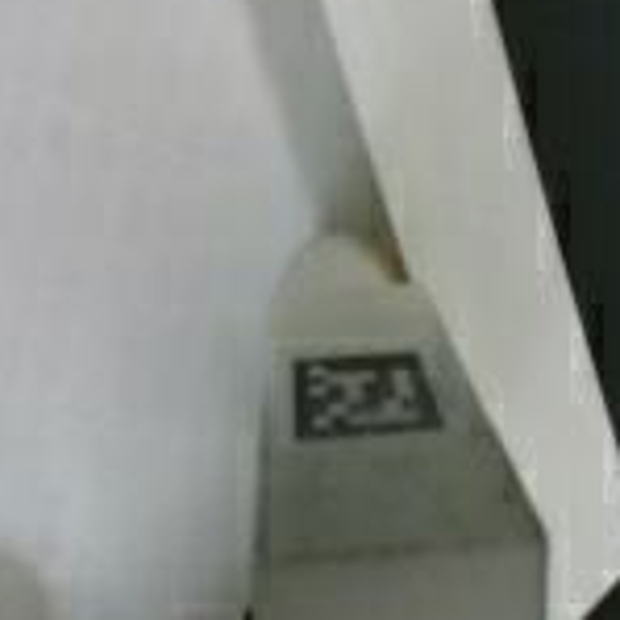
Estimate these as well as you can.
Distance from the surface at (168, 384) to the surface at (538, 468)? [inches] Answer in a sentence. I'd say 3.3in.
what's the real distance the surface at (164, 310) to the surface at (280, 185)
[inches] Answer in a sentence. It's about 1.2in.
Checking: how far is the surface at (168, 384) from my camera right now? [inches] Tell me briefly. Approximately 6.1in.
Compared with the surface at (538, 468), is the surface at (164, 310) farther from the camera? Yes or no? Yes.
